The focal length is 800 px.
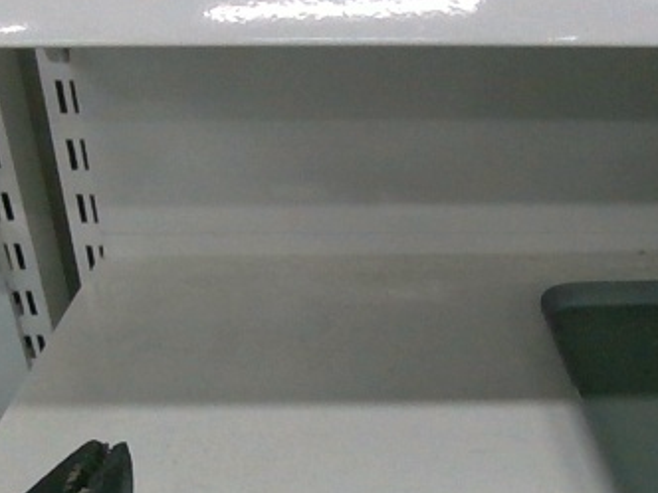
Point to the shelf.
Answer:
(300, 385)

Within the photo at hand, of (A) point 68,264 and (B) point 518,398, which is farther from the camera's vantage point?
(A) point 68,264

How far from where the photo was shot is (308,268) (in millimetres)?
670

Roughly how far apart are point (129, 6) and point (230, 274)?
43.9 centimetres

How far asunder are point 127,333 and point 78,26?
383mm

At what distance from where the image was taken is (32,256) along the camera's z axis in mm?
698

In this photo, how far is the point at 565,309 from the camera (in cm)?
59.7

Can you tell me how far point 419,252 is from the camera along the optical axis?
683mm

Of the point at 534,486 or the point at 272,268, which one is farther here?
the point at 272,268

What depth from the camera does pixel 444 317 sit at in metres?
0.595

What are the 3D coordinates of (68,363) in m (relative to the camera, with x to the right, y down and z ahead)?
(-0.179, 0.081, 0.563)

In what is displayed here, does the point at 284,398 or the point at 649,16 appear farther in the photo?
the point at 284,398

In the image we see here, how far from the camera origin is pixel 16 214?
0.680 m

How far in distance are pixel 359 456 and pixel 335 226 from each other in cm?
25.9

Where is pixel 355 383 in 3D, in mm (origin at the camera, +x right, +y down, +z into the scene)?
(19, 91, 527)

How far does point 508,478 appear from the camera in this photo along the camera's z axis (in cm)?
43.9

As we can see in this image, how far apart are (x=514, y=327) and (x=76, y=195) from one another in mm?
369

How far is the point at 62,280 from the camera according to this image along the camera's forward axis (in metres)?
0.727
